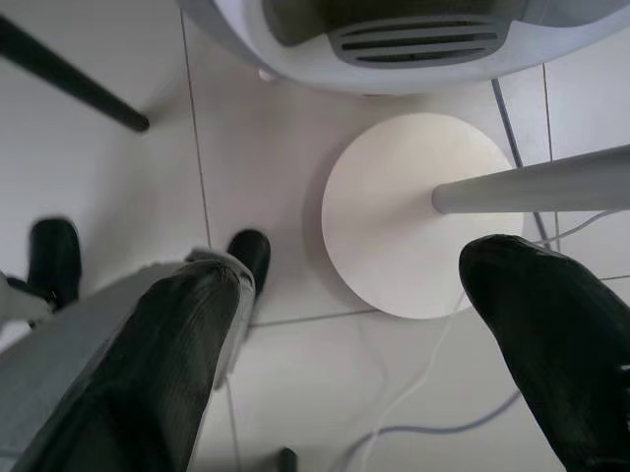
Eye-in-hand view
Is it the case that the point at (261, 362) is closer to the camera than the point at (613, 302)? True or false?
False
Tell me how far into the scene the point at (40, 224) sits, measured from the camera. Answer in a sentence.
The picture puts the point at (40, 224) at a depth of 612 millimeters.
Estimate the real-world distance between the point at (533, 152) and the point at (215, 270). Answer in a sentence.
The 3D distance between the point at (533, 152) and the point at (215, 270) comes to 716 millimeters.
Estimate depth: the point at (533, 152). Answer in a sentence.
Relative to the camera, the point at (533, 152) sits at a depth of 674 millimeters.
